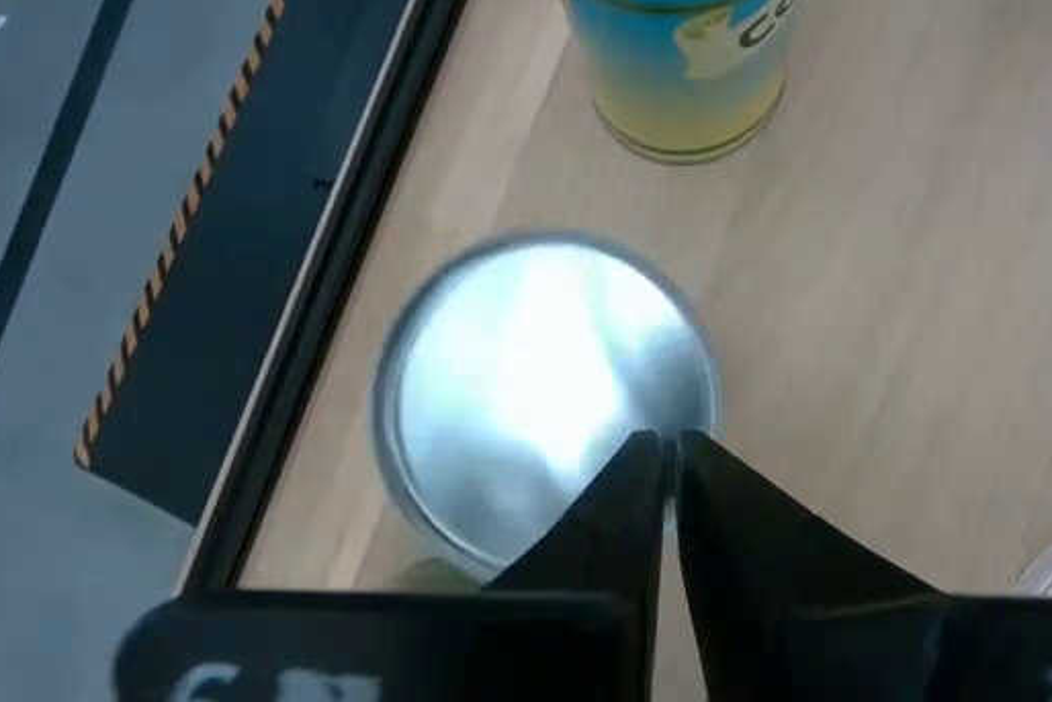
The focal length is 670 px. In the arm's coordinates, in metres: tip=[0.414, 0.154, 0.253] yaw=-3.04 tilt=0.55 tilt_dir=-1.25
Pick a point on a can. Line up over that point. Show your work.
Can: pixel (680, 25)
Where the gripper would land: (680, 460)
Gap right in the image ≈ 0.004 m
Gap up in the image ≈ 0.093 m
Image right, in the arm's axes = (cos(yaw), sin(yaw)) = (cos(-3.04), sin(-3.04)) = (-0.995, -0.101)
Image up, in the arm's axes = (-sin(yaw), cos(yaw)) = (0.101, -0.995)
Move = gap right × image right + gap up × image up = 0.004 × (-0.995, -0.101) + 0.093 × (0.101, -0.995) = (0.005, -0.093) m
New position = tip + move = (0.414, 0.154) + (0.005, -0.093) = (0.419, 0.061) m
Distance to move = √(0.005² + (-0.093)²) = 0.093 m
Lined up already (within 0.02 m)? 0.093 ≥ 0.02, so no
